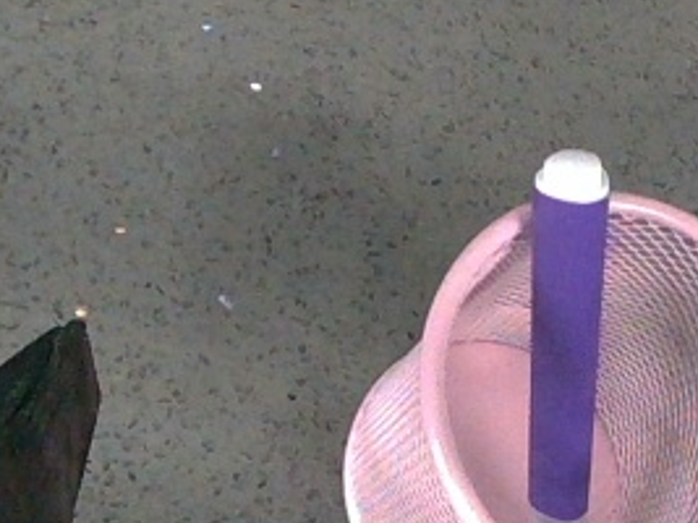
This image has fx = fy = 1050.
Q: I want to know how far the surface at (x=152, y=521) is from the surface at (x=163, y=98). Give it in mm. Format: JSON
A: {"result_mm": 126}
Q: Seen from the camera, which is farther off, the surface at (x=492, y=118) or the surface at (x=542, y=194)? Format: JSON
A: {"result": "surface at (x=492, y=118)"}
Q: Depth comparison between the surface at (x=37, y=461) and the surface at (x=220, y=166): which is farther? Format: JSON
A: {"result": "surface at (x=220, y=166)"}
